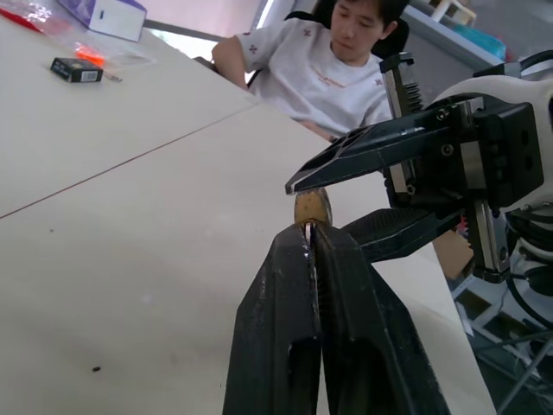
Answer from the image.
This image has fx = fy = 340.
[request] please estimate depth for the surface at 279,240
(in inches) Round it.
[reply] 3 in
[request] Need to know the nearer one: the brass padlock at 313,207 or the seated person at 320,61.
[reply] the brass padlock
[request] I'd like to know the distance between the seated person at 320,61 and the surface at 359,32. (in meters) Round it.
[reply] 0.13 m
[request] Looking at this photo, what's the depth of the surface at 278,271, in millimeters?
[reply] 70 mm
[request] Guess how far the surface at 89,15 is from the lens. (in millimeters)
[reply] 513 mm
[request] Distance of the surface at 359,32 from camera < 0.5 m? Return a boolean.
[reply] false
